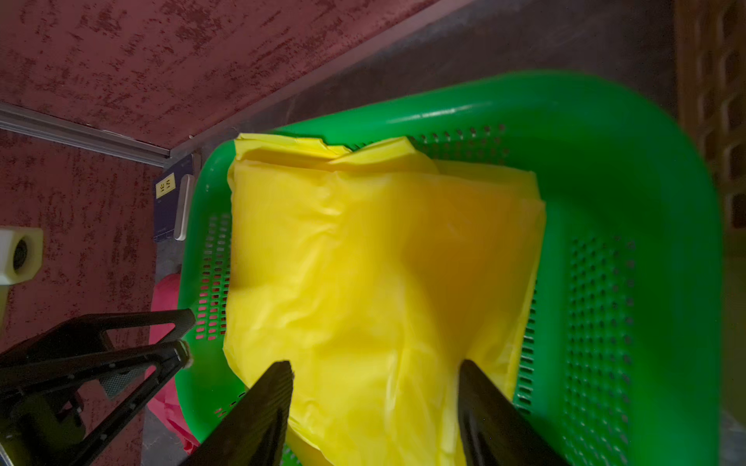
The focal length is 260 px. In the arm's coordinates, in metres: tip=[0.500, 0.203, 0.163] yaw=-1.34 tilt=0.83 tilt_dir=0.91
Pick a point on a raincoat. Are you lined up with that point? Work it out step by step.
Raincoat: at (383, 262)
Where the gripper would land if lowered straight down: (428, 345)
Error right in the picture ≈ -0.024 m
Error up in the picture ≈ 0.042 m
Picture right, in the arm's axes = (cos(yaw), sin(yaw)) = (cos(-1.34), sin(-1.34)) = (0.229, -0.973)
Picture up, in the arm's axes = (-sin(yaw), cos(yaw)) = (0.973, 0.229)
Move = error right × picture right + error up × picture up = -0.024 × (0.229, -0.973) + 0.042 × (0.973, 0.229) = (0.035, 0.033) m
Goal = tip + move = (0.500, 0.203) + (0.035, 0.033) = (0.535, 0.236) m
Distance to move = √(0.035² + 0.033²) = 0.048 m
Lined up (within 0.02 m)? 0.048 ≥ 0.02, so no
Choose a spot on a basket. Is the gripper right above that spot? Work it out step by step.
Basket: at (645, 161)
Where the gripper would land if lowered straight down: (428, 345)
Error right in the picture ≈ 0.089 m
Error up in the picture ≈ 0.075 m
Picture right, in the arm's axes = (cos(yaw), sin(yaw)) = (cos(-1.34), sin(-1.34)) = (0.229, -0.973)
Picture up, in the arm's axes = (-sin(yaw), cos(yaw)) = (0.973, 0.229)
Move = error right × picture right + error up × picture up = 0.089 × (0.229, -0.973) + 0.075 × (0.973, 0.229) = (0.093, -0.069) m
Goal = tip + move = (0.500, 0.203) + (0.093, -0.069) = (0.593, 0.134) m
Distance to move = √(0.093² + (-0.069)²) = 0.116 m
Lined up (within 0.02 m)? 0.116 ≥ 0.02, so no
